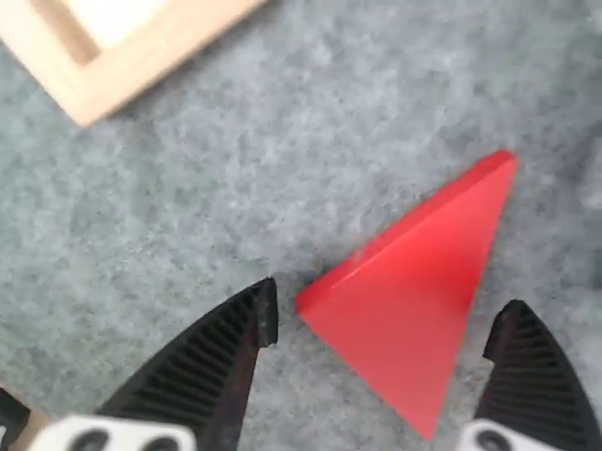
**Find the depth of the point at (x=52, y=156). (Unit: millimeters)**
Roughly 107 millimeters from the viewpoint.

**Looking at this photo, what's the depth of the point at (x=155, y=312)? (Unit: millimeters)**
127 millimeters or so.

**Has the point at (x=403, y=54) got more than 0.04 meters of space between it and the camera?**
Yes.

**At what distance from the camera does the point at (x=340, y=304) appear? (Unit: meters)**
That's 0.12 meters.

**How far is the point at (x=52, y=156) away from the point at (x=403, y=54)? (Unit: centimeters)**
About 9 centimeters, straight-line.

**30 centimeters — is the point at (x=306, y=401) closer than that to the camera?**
Yes.

